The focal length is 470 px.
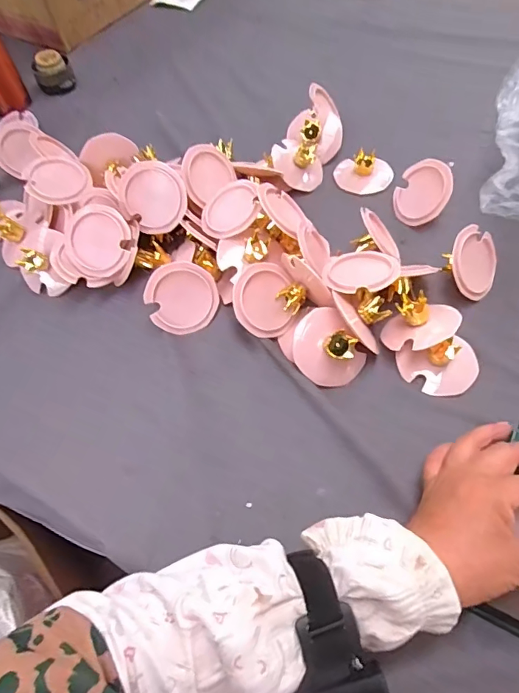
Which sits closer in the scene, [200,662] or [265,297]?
[200,662]

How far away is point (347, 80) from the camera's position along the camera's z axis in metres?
0.79

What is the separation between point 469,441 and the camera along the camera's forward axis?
0.37 m

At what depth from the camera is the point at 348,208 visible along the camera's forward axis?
1.994ft

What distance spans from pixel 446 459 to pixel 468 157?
18.64 inches

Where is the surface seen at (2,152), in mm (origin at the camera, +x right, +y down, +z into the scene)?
(-352, -265, 641)

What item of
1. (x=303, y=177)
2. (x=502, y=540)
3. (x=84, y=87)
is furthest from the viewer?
(x=84, y=87)

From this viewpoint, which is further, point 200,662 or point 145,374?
point 145,374

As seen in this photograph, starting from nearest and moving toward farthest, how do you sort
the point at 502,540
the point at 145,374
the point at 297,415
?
the point at 502,540 → the point at 297,415 → the point at 145,374

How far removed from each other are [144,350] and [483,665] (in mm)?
409

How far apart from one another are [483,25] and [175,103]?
0.56 meters

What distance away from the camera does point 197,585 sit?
284 mm

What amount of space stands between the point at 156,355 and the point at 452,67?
69.4cm

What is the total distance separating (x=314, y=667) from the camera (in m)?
0.29

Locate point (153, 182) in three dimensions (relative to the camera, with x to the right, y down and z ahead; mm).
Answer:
(-119, -183, 523)

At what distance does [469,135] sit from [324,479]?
55.3 cm

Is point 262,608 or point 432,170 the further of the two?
point 432,170

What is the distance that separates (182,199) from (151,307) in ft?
0.41

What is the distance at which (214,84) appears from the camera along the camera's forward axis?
30.75 inches

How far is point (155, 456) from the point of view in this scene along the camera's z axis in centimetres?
46.7

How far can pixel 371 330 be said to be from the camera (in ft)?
1.54

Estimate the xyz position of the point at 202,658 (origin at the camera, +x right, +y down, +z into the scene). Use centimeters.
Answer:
(-3.2, 17.4, 26.1)

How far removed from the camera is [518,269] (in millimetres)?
532
